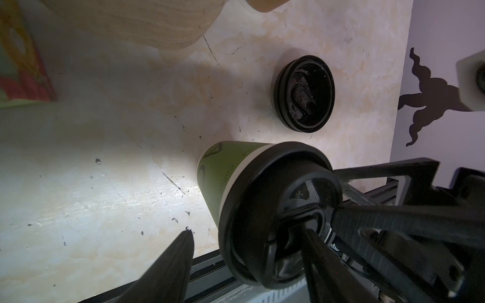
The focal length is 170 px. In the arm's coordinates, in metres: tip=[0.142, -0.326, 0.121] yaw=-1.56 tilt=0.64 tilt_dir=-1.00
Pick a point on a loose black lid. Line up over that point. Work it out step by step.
Loose black lid: at (304, 94)
Where the gripper would land: (244, 241)
Error right in the image ≈ 0.155 m
Error up in the image ≈ 0.095 m
Image right, in the arm's axes = (cos(yaw), sin(yaw)) = (cos(-1.56), sin(-1.56)) = (0.011, -1.000)
Image up, in the arm's axes = (-sin(yaw), cos(yaw)) = (1.000, 0.011)
Move = error right × image right + error up × image up = 0.155 × (0.011, -1.000) + 0.095 × (1.000, 0.011) = (0.097, -0.154) m
Goal = tip + move = (0.142, -0.326) + (0.097, -0.154) = (0.239, -0.480) m
Distance to move = √(0.097² + (-0.154)²) = 0.182 m
Lined up already (within 0.02 m)? 0.182 ≥ 0.02, so no
